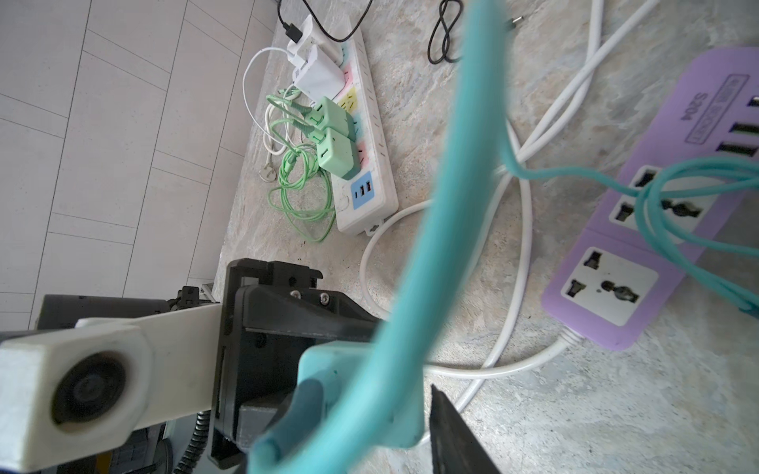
If the charger at <348, 370> slid into the purple power strip at <641, 245>, which way would the purple power strip at <641, 245> get knocked from the camera's view, right or left? Right
Assuming the lens faces north, is the purple power strip at <641, 245> west or east of the white power strip at <370, 172>? East
A time-of-flight sensor at the camera times light round trips. Which gives the shorter round trip: the charger at <348, 370> or the white power strip at <370, 172>? The charger
